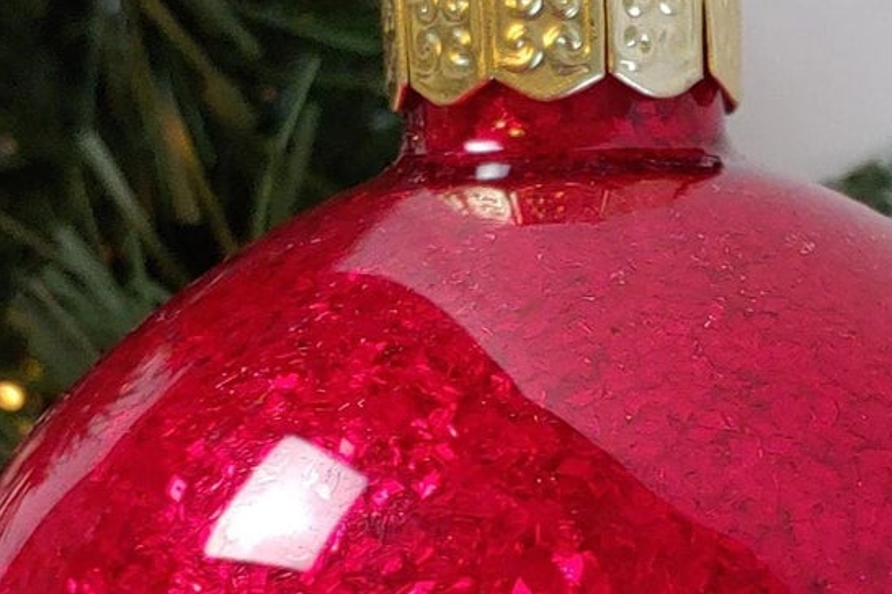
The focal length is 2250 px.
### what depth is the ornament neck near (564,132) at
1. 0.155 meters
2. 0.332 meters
1

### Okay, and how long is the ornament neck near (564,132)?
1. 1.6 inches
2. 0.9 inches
2

